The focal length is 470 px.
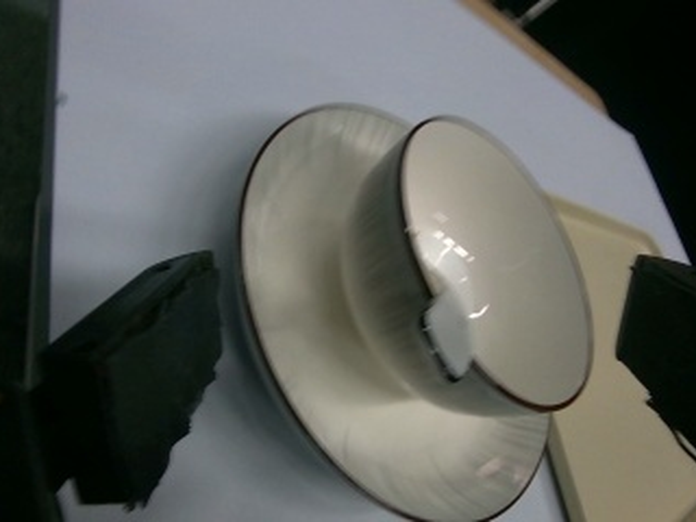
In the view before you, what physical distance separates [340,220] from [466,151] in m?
0.06

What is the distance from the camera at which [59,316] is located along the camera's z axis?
136 millimetres

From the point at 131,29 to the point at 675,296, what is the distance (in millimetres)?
206

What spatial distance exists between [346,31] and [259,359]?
0.24 meters

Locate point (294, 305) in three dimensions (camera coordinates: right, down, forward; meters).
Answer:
(-0.020, 0.017, 0.182)

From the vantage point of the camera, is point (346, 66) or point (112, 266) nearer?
point (112, 266)

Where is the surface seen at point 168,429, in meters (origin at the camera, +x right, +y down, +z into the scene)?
(-0.028, 0.027, 0.076)

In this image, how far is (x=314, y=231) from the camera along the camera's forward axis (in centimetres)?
20.3

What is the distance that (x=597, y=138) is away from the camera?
605mm

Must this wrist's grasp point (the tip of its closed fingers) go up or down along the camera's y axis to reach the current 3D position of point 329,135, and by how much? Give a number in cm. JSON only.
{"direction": "up", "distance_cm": 6.3}

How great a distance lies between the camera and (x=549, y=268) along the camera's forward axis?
20.8 centimetres

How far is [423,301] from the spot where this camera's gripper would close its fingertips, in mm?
22

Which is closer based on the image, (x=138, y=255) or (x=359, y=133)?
(x=138, y=255)

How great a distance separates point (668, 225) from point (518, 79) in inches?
15.71

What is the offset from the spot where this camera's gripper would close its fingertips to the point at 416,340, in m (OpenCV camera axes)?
(0.004, 0.016, 0.029)

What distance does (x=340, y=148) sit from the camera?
8.61 inches

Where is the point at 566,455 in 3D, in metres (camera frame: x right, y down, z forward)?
(0.120, 0.107, 0.250)

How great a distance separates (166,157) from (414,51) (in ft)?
0.77

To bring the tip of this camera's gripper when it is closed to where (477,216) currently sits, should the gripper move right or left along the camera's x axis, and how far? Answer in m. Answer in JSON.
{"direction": "right", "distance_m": 0.042}

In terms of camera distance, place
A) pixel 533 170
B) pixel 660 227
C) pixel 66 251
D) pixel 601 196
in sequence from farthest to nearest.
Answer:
pixel 660 227 → pixel 601 196 → pixel 533 170 → pixel 66 251

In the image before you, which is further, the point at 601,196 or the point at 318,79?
the point at 601,196

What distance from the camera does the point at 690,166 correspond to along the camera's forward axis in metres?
1.14

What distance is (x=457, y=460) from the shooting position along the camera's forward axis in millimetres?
190

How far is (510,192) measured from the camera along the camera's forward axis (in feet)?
0.69

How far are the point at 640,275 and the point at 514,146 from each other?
34.8 centimetres

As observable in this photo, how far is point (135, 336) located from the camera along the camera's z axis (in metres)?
0.07

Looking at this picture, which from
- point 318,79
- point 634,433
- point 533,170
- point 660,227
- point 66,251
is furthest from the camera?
point 660,227
